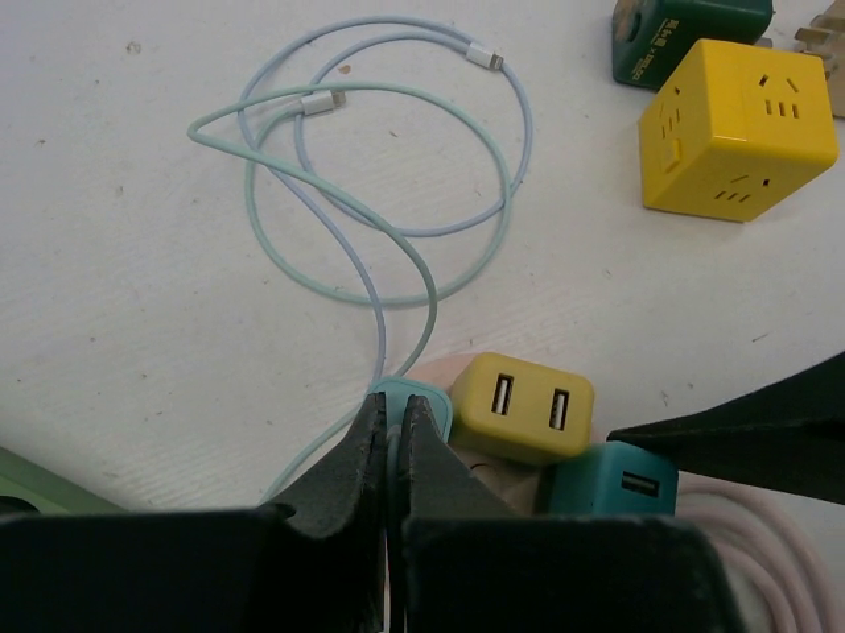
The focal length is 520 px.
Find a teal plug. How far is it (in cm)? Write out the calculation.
Location: (617, 478)
Opposite edges: (552, 478), (677, 478)
Size in pixels = 677 - 552 = 125 px
Real size ≈ 4.0 cm
Depth = focal length · real size / size in pixels = 520 · 4.0 / 125 = 16.6 cm
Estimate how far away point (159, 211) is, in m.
0.24
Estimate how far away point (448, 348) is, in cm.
23.4
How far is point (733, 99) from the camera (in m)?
0.22
